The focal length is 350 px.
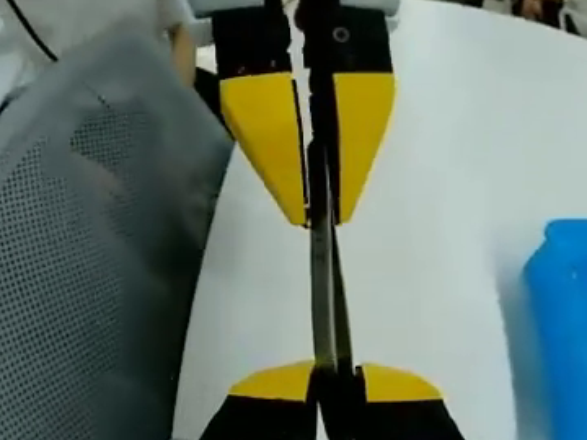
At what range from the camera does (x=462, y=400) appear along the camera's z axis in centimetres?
18.0

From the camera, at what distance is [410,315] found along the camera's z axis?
0.716 feet

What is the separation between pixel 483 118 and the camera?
334mm

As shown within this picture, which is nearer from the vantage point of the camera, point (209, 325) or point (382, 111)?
point (382, 111)

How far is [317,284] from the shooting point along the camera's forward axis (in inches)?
3.97

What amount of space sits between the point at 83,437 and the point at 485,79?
557 mm

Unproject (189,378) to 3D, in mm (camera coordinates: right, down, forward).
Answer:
(-69, 103, 202)

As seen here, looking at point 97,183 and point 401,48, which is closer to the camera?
point 97,183

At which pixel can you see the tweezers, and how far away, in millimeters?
(325, 255), 103 millimeters

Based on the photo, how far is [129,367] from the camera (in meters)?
0.197

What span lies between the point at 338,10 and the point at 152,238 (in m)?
0.201

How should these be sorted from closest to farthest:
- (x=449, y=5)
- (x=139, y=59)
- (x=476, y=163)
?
(x=139, y=59) → (x=476, y=163) → (x=449, y=5)

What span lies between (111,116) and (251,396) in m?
0.224

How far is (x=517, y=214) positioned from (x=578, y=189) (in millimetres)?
100

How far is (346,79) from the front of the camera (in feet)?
0.307

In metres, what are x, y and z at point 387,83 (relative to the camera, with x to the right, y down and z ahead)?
(0.027, -0.041, 0.094)

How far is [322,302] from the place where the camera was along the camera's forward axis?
9.9cm

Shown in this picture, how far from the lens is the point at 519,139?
313 millimetres
